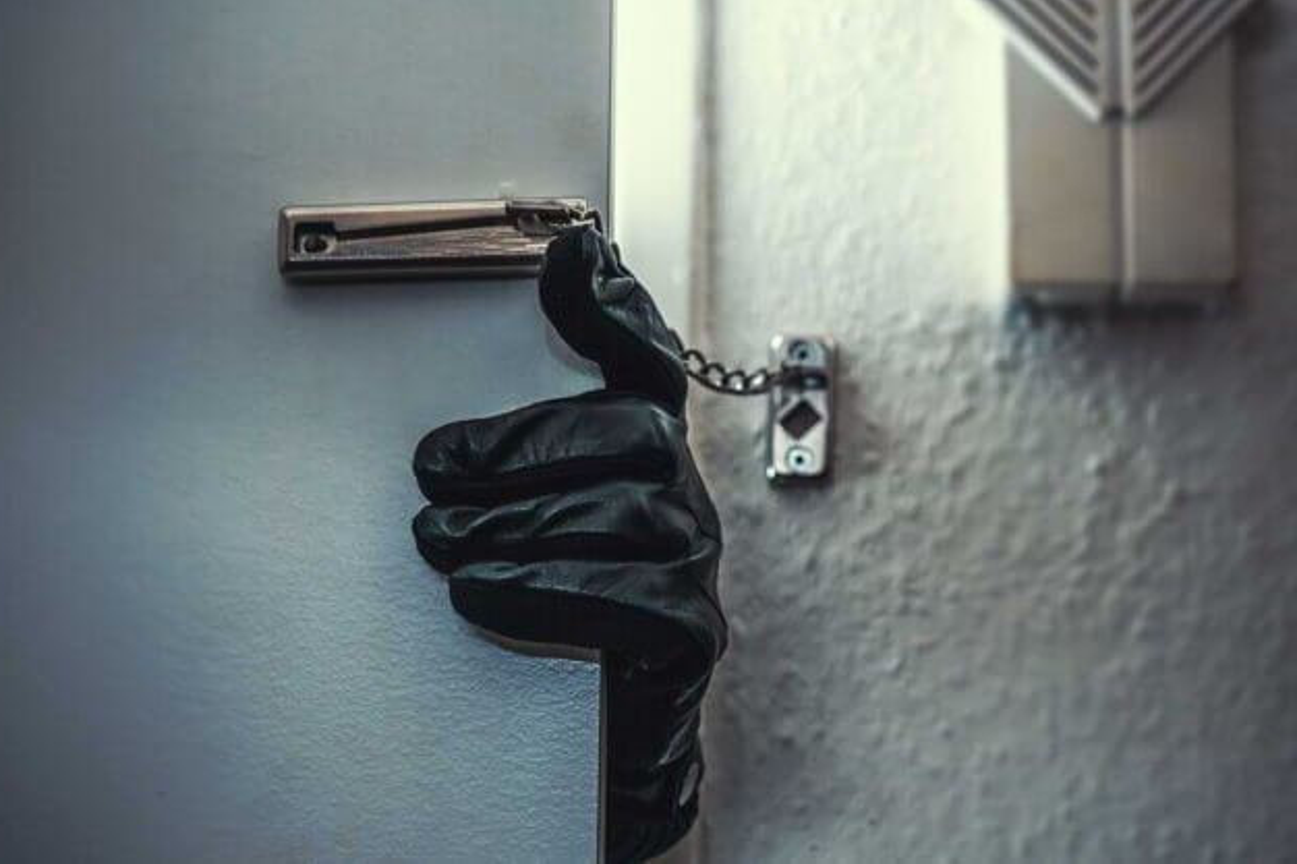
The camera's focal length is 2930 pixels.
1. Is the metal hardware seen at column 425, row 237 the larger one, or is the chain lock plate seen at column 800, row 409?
The metal hardware
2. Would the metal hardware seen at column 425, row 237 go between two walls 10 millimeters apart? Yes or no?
No
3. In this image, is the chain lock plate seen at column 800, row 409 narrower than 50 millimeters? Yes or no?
Yes
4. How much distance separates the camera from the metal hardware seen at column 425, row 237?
1033 millimeters
